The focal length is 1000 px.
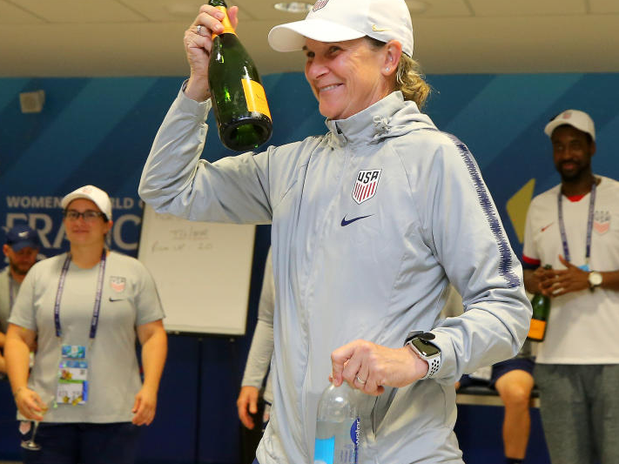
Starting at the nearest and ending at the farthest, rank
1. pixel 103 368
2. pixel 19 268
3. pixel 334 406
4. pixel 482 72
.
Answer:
pixel 334 406, pixel 103 368, pixel 19 268, pixel 482 72

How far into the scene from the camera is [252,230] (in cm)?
733

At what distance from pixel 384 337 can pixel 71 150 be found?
6.61 meters

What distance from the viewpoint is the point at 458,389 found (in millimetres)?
5899

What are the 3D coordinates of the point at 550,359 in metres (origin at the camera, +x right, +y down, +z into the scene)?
(1.05, 0.55, 4.34)

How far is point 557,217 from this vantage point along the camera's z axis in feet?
15.0

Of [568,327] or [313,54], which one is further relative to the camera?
[568,327]

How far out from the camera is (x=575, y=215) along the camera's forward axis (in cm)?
450

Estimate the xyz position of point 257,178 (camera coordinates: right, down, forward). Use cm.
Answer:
(-10, -11, 200)

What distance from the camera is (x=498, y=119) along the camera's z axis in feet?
24.1

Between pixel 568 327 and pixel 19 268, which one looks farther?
pixel 19 268

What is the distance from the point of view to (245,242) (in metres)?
7.32

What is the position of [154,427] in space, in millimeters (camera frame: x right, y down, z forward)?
(-1204, 1516, 7732)

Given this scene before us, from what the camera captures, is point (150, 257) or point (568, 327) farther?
point (150, 257)

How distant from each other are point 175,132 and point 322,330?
1.61 ft

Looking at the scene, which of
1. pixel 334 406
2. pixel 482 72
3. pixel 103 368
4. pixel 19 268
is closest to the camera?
pixel 334 406

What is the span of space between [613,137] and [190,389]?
364cm

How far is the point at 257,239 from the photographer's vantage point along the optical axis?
7.54m

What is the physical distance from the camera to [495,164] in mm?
7312

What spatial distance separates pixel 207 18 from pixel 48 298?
2399 mm

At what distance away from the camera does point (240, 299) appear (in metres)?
7.21

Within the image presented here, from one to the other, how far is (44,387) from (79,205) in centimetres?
76

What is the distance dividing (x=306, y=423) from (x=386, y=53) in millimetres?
696
